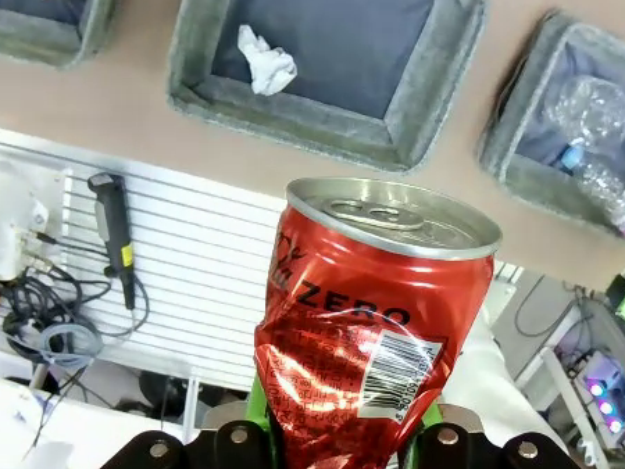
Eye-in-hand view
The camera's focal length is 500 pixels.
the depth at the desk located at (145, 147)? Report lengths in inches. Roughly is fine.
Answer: Roughly 22 in.
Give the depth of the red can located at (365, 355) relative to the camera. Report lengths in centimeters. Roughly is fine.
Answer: Roughly 11 cm.
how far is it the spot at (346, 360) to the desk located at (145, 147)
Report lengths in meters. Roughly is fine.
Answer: Roughly 0.52 m.
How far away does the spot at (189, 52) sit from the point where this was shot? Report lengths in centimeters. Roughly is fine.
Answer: Roughly 49 cm.
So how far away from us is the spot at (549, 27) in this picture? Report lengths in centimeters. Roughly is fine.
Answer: Roughly 49 cm.
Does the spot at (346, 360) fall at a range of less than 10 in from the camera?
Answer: Yes.
